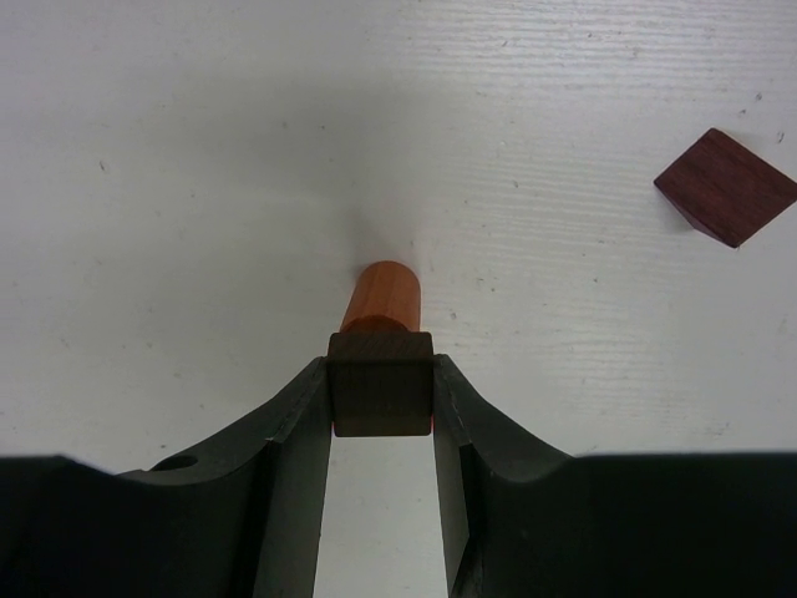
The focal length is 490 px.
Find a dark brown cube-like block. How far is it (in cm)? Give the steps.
Position in the image: (729, 193)
Edges: (691, 147), (764, 226)
Size in the image = sqrt((764 - 691)^2 + (226 - 147)^2) = 108 px
Real size: about 4.1 cm
Distance = focal length * real size / size in the image = 490 * 4.1 / 108 = 18.6 cm
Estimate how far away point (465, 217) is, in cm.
20.8
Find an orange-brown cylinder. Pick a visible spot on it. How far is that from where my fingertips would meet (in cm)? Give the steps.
Where the fingertips would meet: pixel (383, 366), depth: about 14.9 cm
Orange-brown cylinder: pixel (386, 298), depth: about 17.7 cm
Forward = object depth - fingertip depth = 17.7 - 14.9 = 2.8 cm
Right of the fingertips: about 0.0 cm
Down from the fingertips: about -2.1 cm
Total distance = sqrt(forward^2 + right^2 + down^2) = sqrt(2.8^2 + 0.0^2 + (-2.1)^2) = 3.5 cm
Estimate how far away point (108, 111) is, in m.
0.20
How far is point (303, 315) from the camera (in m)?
0.23
